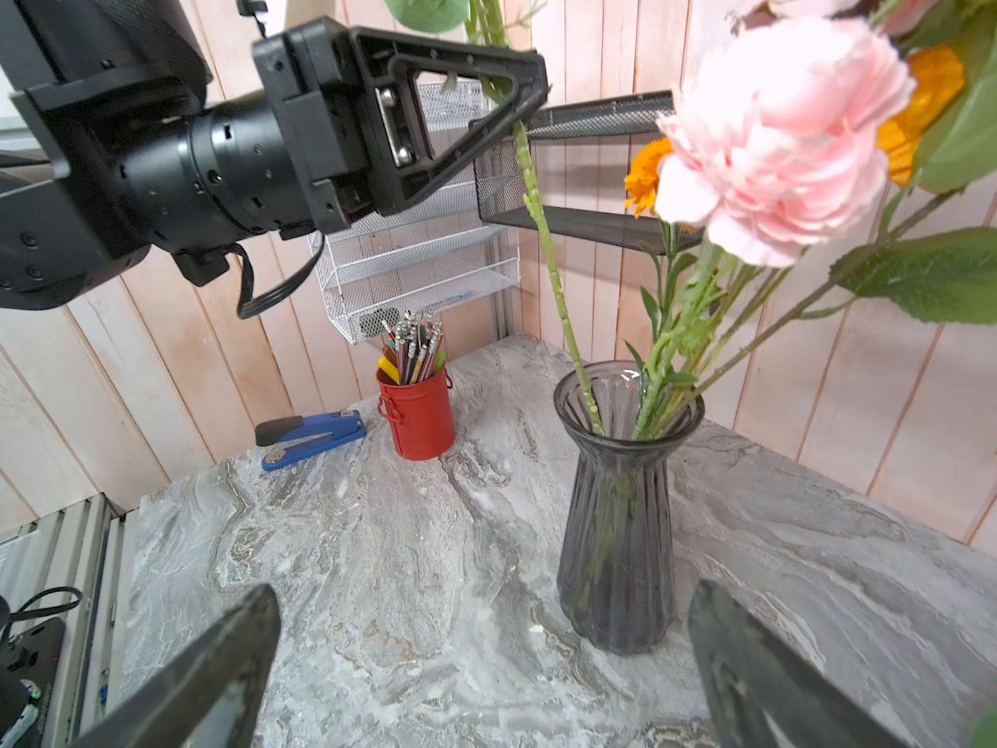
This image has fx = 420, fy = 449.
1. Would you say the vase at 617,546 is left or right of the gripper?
right
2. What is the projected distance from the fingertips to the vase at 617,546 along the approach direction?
148 mm
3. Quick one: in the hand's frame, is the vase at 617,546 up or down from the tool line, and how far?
down 148 mm
